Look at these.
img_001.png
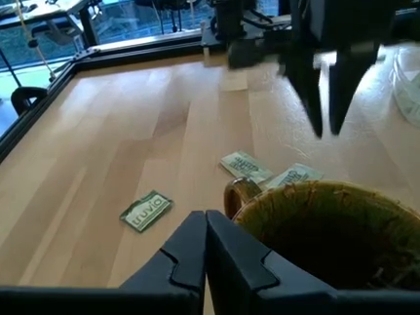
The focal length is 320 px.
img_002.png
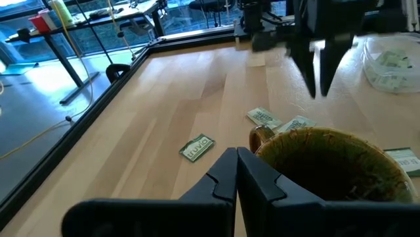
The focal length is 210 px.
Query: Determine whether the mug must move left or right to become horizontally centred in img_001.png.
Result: Left.
